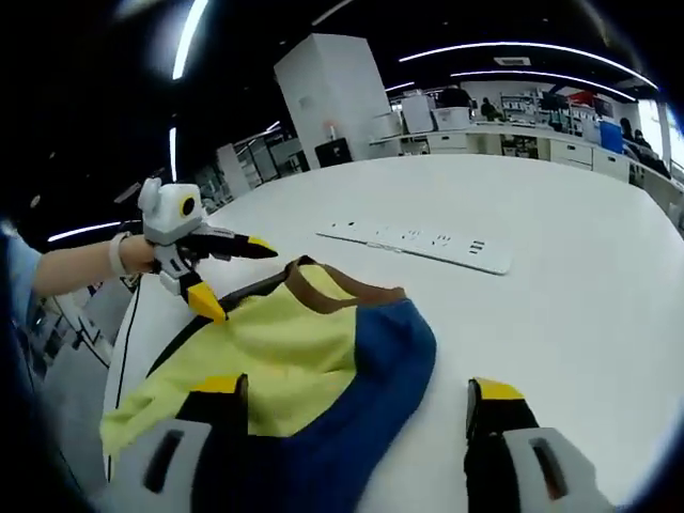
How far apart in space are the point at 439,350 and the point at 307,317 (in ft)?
0.36

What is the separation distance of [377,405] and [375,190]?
46.1cm

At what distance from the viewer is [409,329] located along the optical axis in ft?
0.47

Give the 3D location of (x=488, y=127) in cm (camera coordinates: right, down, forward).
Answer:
(133.9, -143.2, 158.7)

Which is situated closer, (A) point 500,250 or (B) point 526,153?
(A) point 500,250

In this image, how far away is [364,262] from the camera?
263 mm

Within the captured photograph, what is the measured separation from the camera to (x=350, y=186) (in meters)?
0.59

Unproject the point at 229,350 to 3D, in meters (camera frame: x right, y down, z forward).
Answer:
(-0.119, 0.074, 0.183)

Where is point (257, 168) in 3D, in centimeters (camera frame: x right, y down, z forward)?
(-237.7, -257.1, 477.9)

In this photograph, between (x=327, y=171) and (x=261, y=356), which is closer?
(x=261, y=356)

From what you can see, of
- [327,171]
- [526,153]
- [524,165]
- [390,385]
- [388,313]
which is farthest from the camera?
[526,153]

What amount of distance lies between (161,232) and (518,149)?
4.73 metres

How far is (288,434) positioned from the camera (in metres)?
0.11

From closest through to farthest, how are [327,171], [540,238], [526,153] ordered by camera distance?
[540,238] < [327,171] < [526,153]

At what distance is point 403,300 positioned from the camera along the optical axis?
174mm

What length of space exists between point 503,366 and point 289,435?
0.14 metres

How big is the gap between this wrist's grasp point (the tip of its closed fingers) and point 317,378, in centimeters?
4.1

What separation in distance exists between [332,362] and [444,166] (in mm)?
600

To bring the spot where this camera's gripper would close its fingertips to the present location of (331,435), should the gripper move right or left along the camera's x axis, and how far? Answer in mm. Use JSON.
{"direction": "left", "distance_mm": 24}

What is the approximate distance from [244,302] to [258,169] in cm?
569.9

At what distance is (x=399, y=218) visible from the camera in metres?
0.33

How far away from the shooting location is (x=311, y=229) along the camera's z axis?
1.332 ft

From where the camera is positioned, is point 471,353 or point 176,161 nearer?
point 471,353

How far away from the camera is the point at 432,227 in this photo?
0.924 feet

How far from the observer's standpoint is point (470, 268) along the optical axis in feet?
0.66

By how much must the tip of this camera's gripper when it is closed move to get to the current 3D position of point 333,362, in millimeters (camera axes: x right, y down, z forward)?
(-24, 6, 16)

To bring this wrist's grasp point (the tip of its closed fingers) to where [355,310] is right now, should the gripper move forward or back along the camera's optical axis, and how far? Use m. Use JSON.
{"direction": "forward", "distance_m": 0.038}
